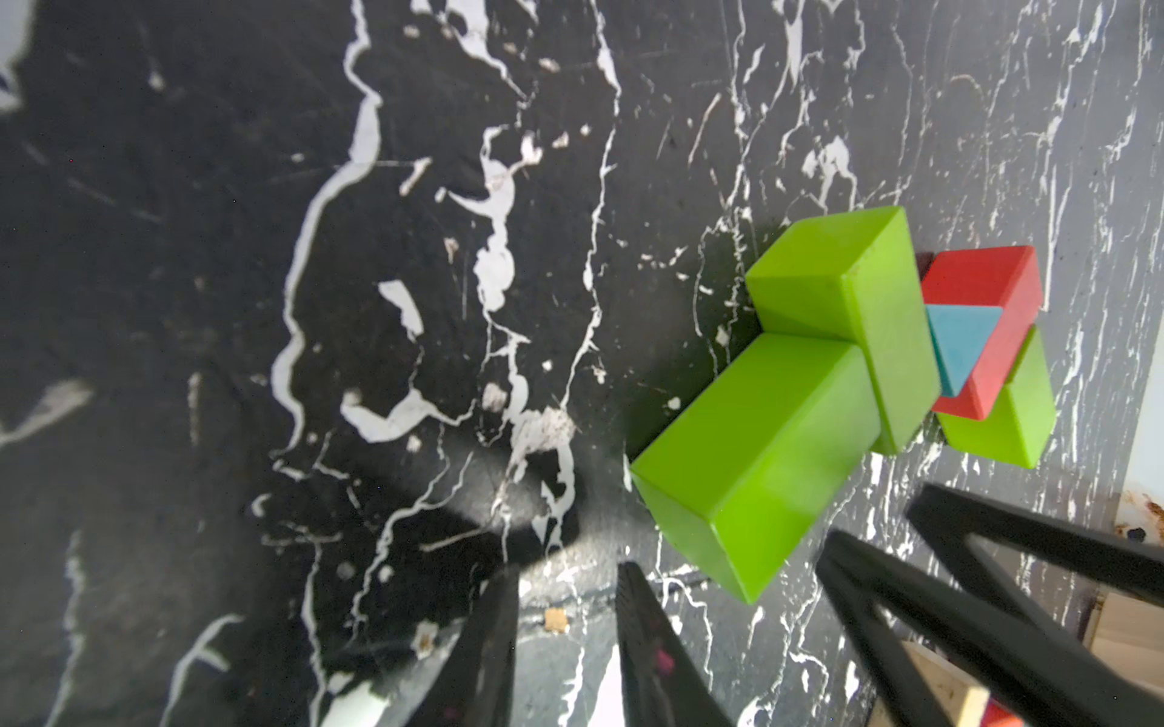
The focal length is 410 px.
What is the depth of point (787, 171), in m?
0.123
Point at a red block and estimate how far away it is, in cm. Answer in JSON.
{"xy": [992, 276], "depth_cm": 14.9}
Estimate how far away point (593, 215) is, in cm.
9.5
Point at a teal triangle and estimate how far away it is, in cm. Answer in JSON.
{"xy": [959, 326], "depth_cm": 12.5}
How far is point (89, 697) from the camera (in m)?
0.064
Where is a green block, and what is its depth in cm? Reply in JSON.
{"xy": [745, 468], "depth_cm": 8.9}
